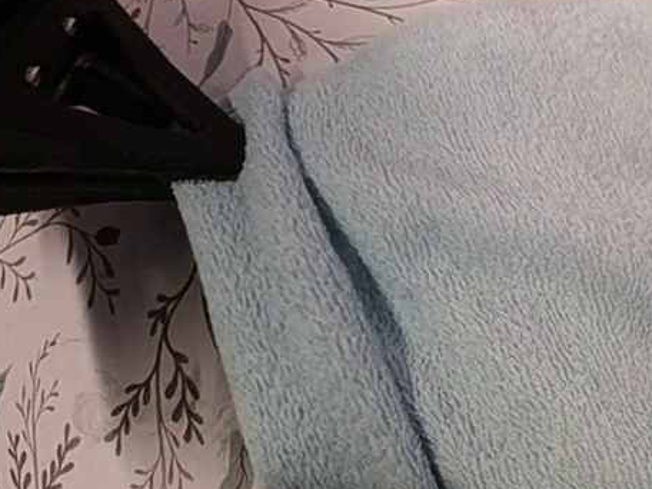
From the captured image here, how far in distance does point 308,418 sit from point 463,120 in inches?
3.43

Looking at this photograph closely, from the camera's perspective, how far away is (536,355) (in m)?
0.102

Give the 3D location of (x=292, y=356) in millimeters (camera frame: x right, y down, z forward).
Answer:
(-8, 26, 111)

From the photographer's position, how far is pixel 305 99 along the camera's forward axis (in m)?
0.142

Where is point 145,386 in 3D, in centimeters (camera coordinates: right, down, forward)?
(-5.4, 4.2, 13.4)

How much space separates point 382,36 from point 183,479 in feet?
0.489

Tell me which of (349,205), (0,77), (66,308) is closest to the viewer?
(0,77)

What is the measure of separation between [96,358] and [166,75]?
0.091 m

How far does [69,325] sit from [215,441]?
6.8 cm

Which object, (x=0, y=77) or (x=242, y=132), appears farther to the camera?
(x=242, y=132)

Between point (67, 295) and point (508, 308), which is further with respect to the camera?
point (67, 295)

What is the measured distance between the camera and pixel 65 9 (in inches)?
4.26

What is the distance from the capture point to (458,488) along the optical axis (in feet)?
0.318

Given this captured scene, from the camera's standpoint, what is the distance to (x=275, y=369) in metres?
0.111

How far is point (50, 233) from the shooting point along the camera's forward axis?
16.6cm

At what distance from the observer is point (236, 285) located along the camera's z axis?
0.121 metres

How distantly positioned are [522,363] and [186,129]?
0.347 ft

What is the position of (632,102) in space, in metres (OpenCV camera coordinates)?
(0.089, -0.042, 0.118)

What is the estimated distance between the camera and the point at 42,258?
163 millimetres

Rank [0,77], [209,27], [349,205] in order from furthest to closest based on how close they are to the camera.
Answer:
[209,27] → [349,205] → [0,77]

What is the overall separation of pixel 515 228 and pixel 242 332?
71 millimetres

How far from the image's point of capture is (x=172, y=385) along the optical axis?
0.133 m
